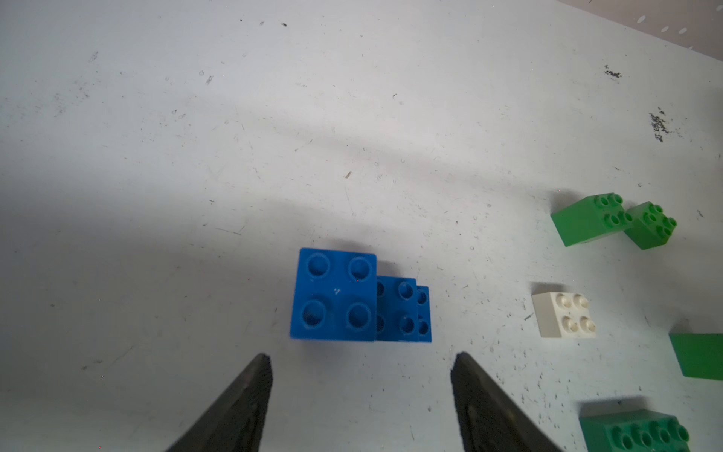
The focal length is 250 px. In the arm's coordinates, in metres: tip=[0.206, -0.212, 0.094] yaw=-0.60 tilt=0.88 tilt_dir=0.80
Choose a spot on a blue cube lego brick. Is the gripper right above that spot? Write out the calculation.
Blue cube lego brick: pixel (335, 295)
Where the gripper would land: (333, 350)
Error right in the image ~ -0.012 m
Error up in the image ~ 0.022 m
Image right, in the arm's axes = (cos(yaw), sin(yaw)) = (cos(-0.60), sin(-0.60)) = (0.825, -0.565)
Image up, in the arm's axes = (-sin(yaw), cos(yaw)) = (0.565, 0.825)
Move = error right * image right + error up * image up = -0.012 * (0.825, -0.565) + 0.022 * (0.565, 0.825) = (0.003, 0.025) m
New position = tip + move = (0.206, -0.212) + (0.003, 0.025) = (0.209, -0.187) m
Length of the move = sqrt(0.003**2 + 0.025**2) = 0.025 m
Lined up (within 0.02 m)? 0.025 >= 0.02, so no
